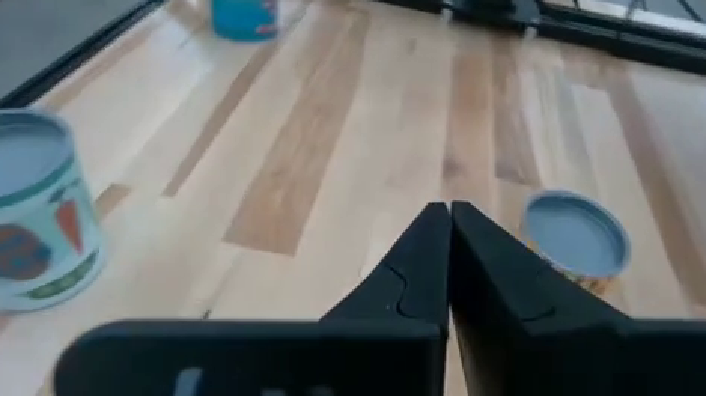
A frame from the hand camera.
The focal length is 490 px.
Moving straight along its axis, the tool tip reaches the level of the vegetable can located at (6, 208) after 3.6 inches.
Seen from the gripper's frame, the fingertips reach the small can located at (575, 240) by moving 3.6 inches right, 3.9 inches down and 6.1 inches forward.
The side offset from the fingertips to the vegetable can located at (6, 208) works out to 7.3 inches left.
